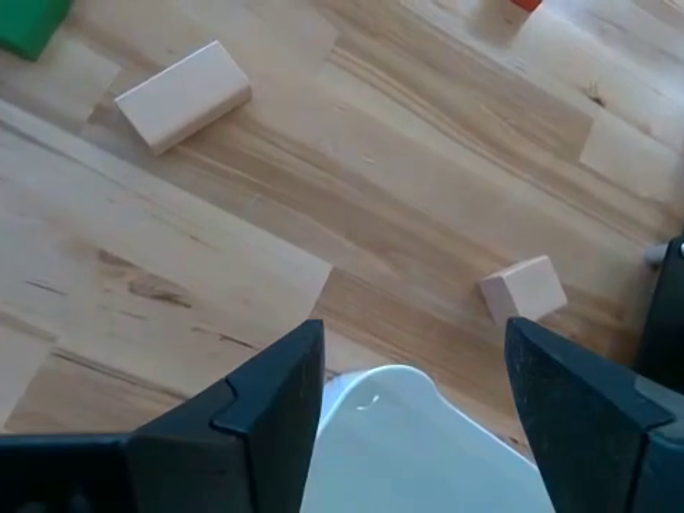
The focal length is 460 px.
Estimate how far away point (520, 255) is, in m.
0.285
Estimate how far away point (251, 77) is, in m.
0.260
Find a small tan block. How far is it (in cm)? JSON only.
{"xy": [201, 87], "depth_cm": 23.8}
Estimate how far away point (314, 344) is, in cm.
9.2
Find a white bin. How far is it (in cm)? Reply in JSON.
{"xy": [406, 458], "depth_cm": 24.3}
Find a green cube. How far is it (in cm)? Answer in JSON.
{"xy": [14, 23], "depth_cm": 22.2}
